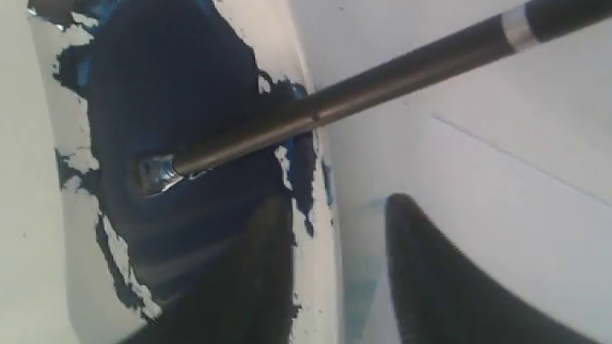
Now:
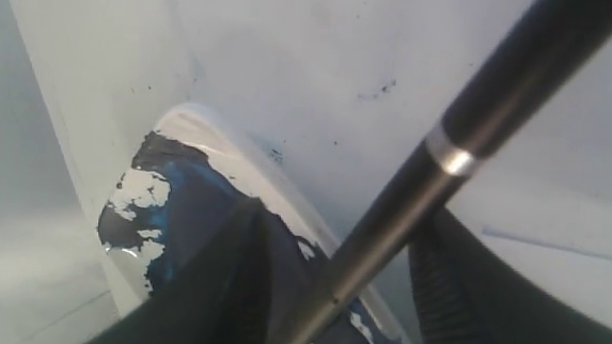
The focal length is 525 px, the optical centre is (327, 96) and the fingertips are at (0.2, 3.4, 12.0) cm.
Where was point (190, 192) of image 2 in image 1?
out of view
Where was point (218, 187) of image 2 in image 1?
[196, 3]
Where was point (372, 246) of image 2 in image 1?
[379, 85]
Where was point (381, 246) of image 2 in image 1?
[392, 86]
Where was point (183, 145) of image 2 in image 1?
out of view
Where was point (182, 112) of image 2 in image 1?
out of view
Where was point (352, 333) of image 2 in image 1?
[272, 162]
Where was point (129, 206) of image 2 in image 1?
out of view
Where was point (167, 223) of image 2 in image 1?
[109, 18]
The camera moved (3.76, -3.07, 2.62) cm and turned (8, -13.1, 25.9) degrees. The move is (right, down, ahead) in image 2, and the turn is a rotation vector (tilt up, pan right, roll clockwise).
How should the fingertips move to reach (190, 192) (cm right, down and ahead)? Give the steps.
In image 1: out of view, so can't triangulate
Estimated depth: about 25.4 cm
Right of the camera = (x - centre x) * depth / focal length = (190 - 327) * 25.4 / 525 = -6.6 cm
Down from the camera = (y - centre y) * depth / focal length = (192 - 96) * 25.4 / 525 = 4.6 cm
Offset = (right, down, depth) - fingertips = (-6.6, 4.6, 25.4) - (0.2, 3.4, 12.0) = (-6.8, 1.2, 13.4) cm
If I closed now, would that point be between the fingertips? no
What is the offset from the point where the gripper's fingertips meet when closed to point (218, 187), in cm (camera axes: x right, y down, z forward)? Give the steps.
In image 1: (196, 3)
Lens distortion: small
With the camera's turn undone = (196, 3) rotated by (-8, 13.1, -25.9) degrees = (305, 114)
Parallax in x = 305 - 218 = 87 px
Pixels from centre = 305 - 327 = -22 px
Depth = (focal length * move right - pixels from centre * move ahead) / parallax = (525 * 3.76 - (-22) * 2.62) / 87 = (1974 - (-57.64)) / 87 = 2031.64 / 87 = 23.4 cm
Right of the camera = (x - centre x) * depth / focal length = (218 - 327) * 23.4 / 525 = -4.9 cm
Down from the camera = (y - centre y) * depth / focal length = (187 - 96) * 23.4 / 525 = 4.1 cm
Offset = (right, down, depth) - fingertips = (-4.9, 4.1, 23.4) - (0.2, 3.4, 12.0) = (-5.1, 0.7, 11.4) cm
If I closed now, would that point be between the fingertips? no
